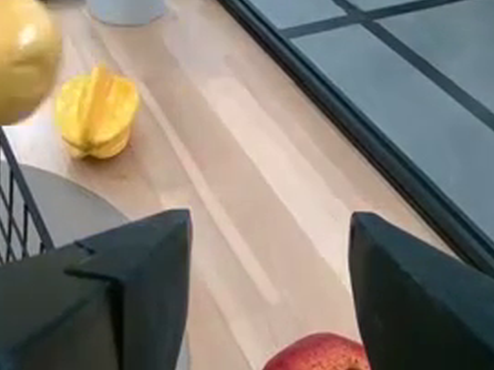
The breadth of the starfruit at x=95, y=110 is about 3 inches.
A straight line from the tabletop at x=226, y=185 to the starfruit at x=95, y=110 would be 5 inches long.
